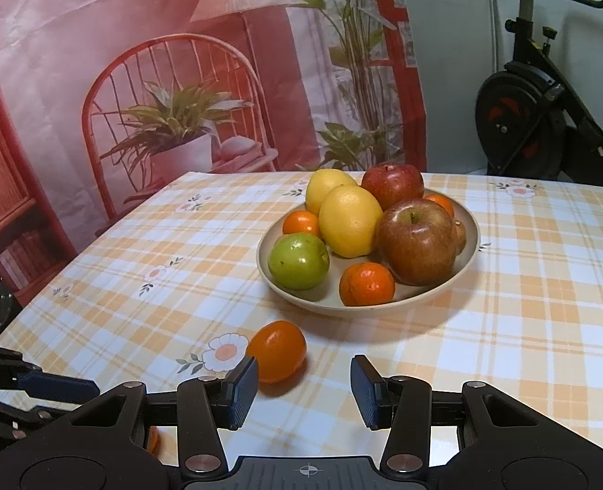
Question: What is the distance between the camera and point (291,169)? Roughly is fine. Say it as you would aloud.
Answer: Eighty-six centimetres

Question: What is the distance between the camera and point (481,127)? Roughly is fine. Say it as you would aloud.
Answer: One hundred twenty-six centimetres

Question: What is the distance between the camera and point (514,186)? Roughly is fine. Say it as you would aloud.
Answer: Thirty-six centimetres

